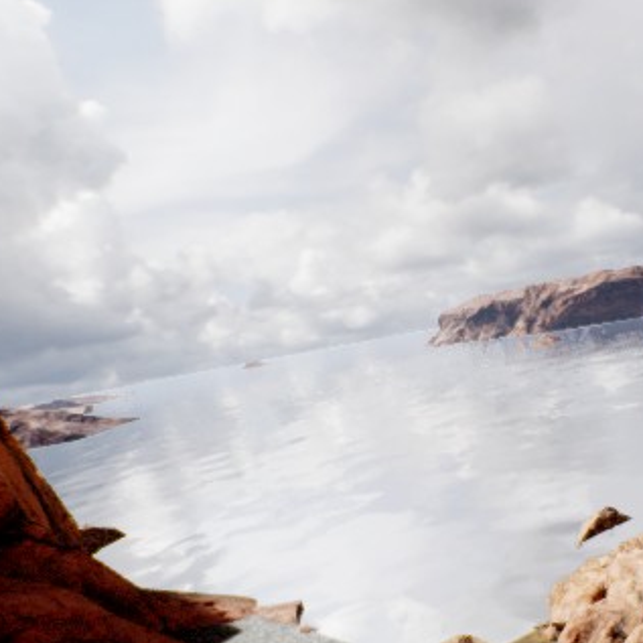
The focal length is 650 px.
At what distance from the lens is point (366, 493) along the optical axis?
47.9 metres

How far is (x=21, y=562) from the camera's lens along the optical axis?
25.6 m

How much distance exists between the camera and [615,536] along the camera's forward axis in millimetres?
29407

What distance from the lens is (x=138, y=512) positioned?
5824cm

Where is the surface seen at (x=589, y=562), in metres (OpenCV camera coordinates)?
(10.60, 9.47, 23.24)

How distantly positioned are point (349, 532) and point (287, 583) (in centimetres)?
737

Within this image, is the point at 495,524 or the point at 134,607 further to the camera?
the point at 495,524

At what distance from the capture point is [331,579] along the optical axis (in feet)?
105

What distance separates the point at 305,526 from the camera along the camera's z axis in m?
42.8

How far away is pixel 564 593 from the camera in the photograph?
20851 mm

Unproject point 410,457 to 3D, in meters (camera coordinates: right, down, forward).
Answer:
(8.31, 12.58, 57.82)

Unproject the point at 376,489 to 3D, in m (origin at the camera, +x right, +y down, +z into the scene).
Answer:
(4.31, 13.10, 48.54)

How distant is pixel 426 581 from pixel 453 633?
18.9ft

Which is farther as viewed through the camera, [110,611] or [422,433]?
[422,433]

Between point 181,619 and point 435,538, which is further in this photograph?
point 435,538

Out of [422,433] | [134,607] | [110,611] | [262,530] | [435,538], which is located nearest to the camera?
[110,611]

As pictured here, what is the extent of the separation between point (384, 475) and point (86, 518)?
28204 millimetres

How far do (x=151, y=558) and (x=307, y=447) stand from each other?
109ft

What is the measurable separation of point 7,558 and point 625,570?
74.9 ft

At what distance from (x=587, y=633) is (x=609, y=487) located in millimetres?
21771

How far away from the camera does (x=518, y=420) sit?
2545 inches

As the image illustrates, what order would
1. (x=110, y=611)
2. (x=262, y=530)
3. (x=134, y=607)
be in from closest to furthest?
(x=110, y=611) < (x=134, y=607) < (x=262, y=530)

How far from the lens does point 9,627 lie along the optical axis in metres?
19.3
